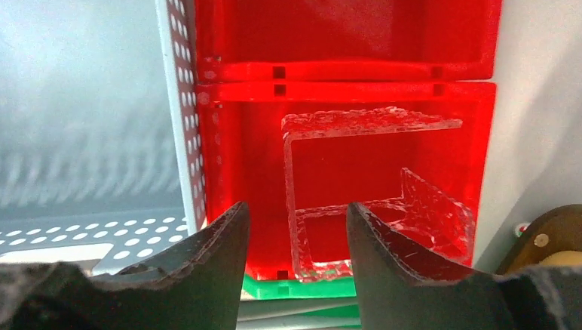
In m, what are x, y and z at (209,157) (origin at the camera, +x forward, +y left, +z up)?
(0.213, 0.053, 0.005)

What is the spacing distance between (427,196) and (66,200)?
0.285 m

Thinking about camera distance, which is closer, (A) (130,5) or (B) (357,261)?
(B) (357,261)

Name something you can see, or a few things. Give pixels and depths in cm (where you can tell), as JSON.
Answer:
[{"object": "red bin", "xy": [353, 31], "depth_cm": 24.4}, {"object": "tray", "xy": [564, 220], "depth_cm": 25.6}, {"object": "clear textured holder", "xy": [372, 119]}]

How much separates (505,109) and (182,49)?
25.3 centimetres

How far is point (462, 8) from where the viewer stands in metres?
0.187

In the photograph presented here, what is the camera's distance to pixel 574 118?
0.877 ft

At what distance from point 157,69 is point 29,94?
0.100 meters

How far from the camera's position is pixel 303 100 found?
178mm

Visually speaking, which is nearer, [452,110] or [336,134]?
[336,134]

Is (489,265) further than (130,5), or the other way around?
(489,265)

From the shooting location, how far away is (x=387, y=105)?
18.9 centimetres

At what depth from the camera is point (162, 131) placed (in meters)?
0.256

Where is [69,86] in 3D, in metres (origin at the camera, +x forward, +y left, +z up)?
(0.246, 0.167, 0.059)

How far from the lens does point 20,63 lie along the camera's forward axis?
24.2 cm

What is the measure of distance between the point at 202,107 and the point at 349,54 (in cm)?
12.0

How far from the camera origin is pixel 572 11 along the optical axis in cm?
25.0

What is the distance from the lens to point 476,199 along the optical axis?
194 mm
